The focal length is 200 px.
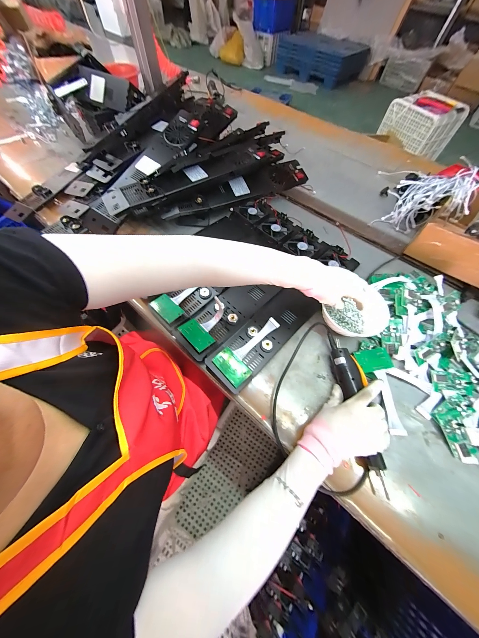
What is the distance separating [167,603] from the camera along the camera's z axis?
0.669 feet

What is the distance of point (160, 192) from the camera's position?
55.1cm

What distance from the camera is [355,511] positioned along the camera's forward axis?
33.4 centimetres

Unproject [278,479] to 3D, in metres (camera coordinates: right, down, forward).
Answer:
(0.061, 0.251, 0.319)

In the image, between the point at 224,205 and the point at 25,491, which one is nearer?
the point at 25,491

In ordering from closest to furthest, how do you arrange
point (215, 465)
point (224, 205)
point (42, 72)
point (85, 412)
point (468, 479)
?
point (85, 412) < point (468, 479) < point (215, 465) < point (224, 205) < point (42, 72)

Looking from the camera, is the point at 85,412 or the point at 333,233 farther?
the point at 333,233

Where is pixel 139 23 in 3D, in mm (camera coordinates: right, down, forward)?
(-348, -1026, 710)

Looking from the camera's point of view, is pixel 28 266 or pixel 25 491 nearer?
pixel 25 491

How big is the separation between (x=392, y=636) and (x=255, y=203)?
1.52m

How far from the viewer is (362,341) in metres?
0.47

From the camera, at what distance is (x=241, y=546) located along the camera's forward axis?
0.26m

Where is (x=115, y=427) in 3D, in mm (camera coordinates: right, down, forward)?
(-140, 123, 231)

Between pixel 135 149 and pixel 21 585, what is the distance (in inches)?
35.88

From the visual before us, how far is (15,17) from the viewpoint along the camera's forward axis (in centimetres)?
141.9

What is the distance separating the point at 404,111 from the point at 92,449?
2.73 meters

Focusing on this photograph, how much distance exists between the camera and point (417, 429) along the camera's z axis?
15.71 inches

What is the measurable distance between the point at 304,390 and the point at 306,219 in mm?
557

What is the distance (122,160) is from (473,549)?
1.18m

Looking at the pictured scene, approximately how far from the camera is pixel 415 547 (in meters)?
0.32

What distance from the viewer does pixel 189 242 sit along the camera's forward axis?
29.7cm

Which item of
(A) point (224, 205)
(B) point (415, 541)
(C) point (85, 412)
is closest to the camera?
(C) point (85, 412)

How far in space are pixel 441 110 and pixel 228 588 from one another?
108.63 inches
